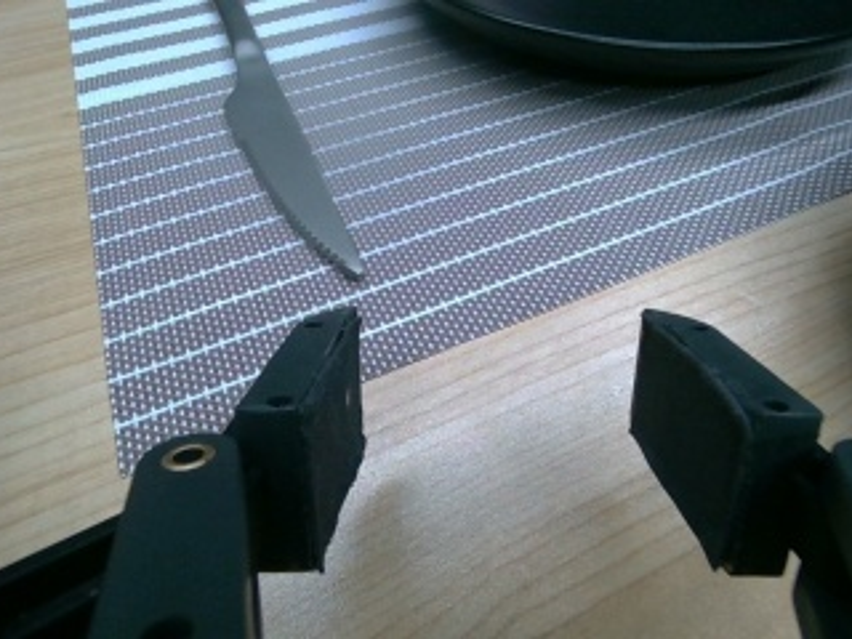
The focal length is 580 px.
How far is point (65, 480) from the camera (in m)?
0.119
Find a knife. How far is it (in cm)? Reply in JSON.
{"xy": [264, 123], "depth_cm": 19.2}
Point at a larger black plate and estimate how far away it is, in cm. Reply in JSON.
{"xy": [640, 49], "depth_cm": 16.6}
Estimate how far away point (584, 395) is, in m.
0.128
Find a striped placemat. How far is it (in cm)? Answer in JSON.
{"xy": [531, 182], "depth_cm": 17.3}
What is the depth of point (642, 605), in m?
0.102
